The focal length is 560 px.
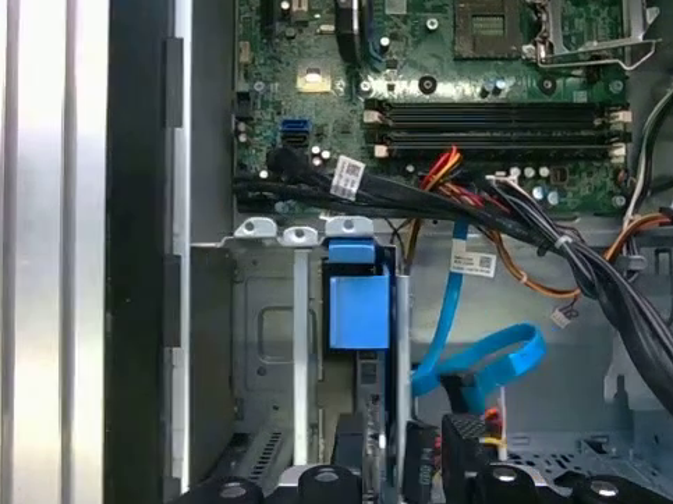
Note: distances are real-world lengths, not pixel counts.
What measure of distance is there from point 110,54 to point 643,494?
0.197 meters

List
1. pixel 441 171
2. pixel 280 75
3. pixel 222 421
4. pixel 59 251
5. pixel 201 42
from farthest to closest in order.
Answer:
pixel 59 251, pixel 280 75, pixel 222 421, pixel 441 171, pixel 201 42

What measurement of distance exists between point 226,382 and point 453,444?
0.218m

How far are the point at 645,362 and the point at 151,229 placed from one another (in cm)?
20.5

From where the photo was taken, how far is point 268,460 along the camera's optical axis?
0.970 ft

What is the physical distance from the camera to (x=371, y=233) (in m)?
0.200

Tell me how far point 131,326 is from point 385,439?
101mm

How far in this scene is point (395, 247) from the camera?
0.211 meters

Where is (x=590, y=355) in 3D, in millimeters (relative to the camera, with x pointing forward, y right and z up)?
(348, 163, -67)

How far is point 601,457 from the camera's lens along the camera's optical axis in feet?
1.083

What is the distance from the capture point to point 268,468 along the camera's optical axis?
11.19 inches

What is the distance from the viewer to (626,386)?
0.953 ft

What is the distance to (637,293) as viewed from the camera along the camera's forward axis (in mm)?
258

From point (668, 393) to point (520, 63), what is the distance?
21.0 centimetres

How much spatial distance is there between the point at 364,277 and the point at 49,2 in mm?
318

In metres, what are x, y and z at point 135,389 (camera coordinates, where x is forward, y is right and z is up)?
(0.190, -0.067, -0.045)

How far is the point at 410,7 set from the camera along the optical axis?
0.339 meters

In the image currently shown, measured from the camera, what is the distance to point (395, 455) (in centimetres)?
21.0

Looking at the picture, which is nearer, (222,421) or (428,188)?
(428,188)

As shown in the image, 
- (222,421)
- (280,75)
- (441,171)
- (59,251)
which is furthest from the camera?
(59,251)

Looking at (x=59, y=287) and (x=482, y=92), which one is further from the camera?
(x=59, y=287)

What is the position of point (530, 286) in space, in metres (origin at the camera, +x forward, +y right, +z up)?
(0.331, 0.118, -0.021)

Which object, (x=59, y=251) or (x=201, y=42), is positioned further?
(x=59, y=251)
